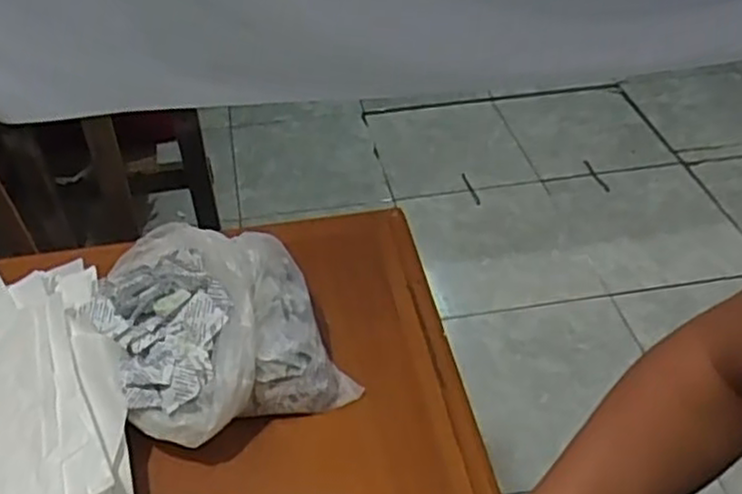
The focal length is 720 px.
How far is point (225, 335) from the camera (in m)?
0.541
